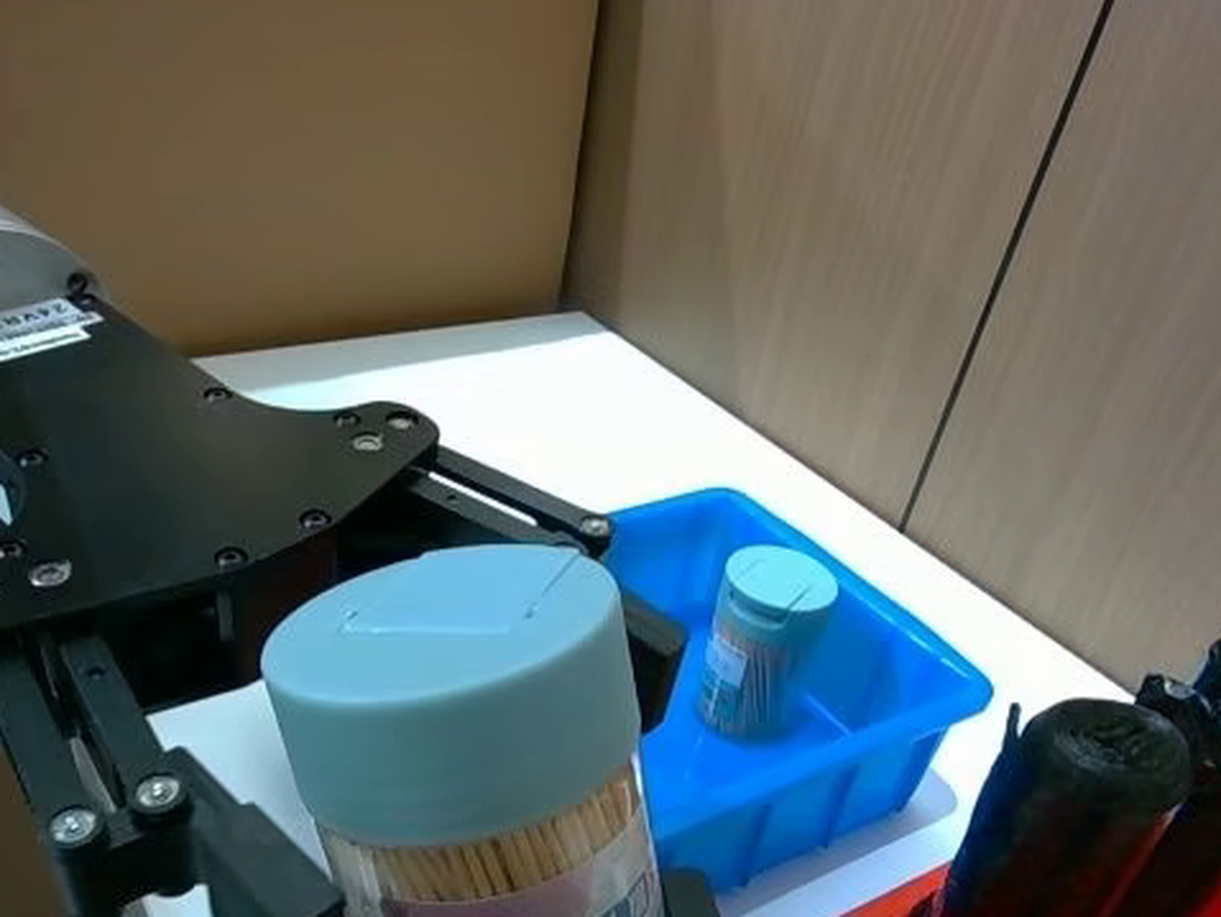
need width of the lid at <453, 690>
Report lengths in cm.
~4.1 cm.
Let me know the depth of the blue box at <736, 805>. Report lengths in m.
~0.348 m.
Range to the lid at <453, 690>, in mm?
~107 mm.
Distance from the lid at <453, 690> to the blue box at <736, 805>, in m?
~0.264 m.
